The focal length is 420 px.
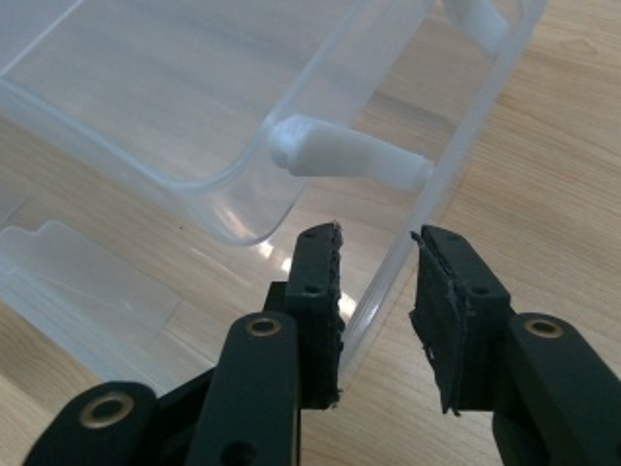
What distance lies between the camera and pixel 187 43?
0.29 metres

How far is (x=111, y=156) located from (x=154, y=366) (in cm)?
12.5

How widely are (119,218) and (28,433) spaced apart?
0.357ft

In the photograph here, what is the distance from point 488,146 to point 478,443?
5.81 inches

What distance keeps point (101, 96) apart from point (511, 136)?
252 mm

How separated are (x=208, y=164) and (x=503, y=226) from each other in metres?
0.16

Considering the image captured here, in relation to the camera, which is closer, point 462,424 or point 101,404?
point 101,404

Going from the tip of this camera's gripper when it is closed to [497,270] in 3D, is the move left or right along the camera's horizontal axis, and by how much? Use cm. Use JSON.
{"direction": "right", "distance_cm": 7.2}

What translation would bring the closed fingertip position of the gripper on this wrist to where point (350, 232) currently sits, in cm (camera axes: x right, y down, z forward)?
(0.4, -0.7, 10.3)

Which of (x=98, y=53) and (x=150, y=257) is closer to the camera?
(x=150, y=257)

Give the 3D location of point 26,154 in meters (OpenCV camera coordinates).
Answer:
(-0.172, -0.048, 0.268)

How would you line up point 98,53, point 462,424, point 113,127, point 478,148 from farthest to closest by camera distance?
point 98,53 > point 113,127 > point 478,148 > point 462,424

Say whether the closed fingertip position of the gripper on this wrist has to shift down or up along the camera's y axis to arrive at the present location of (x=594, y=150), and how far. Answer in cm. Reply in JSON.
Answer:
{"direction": "up", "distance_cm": 5.0}

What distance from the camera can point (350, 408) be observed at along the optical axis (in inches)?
7.10

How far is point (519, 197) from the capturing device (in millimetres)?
209

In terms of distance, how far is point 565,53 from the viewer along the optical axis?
241 millimetres

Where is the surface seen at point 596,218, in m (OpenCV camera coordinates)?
(0.141, -0.007, 0.197)

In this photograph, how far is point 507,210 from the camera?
206mm

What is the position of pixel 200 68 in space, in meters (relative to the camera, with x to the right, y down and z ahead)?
(-0.070, -0.106, 0.276)

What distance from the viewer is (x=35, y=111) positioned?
10.92 inches

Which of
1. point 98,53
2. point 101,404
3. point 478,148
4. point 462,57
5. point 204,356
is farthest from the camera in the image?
point 98,53

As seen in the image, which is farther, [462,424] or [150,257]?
[150,257]

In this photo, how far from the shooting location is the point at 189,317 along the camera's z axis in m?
0.21

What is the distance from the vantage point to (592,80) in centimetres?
23.0

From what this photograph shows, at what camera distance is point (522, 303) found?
187mm

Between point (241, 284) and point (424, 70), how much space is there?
162 mm

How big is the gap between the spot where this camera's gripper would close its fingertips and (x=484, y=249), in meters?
0.11
